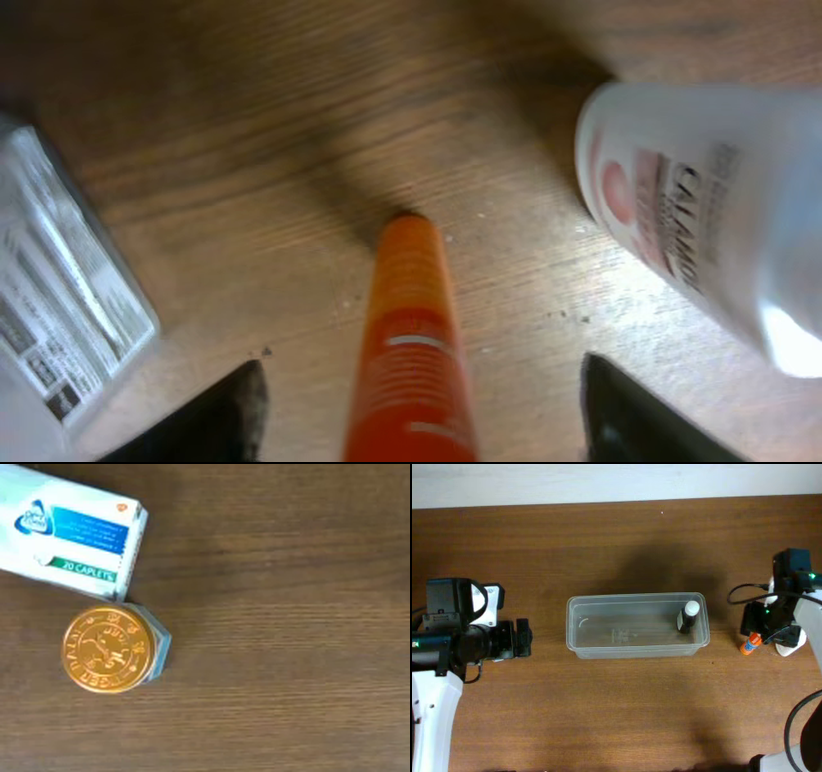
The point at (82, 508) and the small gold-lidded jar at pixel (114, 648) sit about 0.073m from each other.
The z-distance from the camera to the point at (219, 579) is 0.292m.
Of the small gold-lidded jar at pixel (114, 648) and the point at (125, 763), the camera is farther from the point at (125, 763).
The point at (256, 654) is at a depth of 0.289m.
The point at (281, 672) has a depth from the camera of 0.287m.
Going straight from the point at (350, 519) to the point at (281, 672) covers 0.095m.
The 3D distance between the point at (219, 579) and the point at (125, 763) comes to 0.111m.
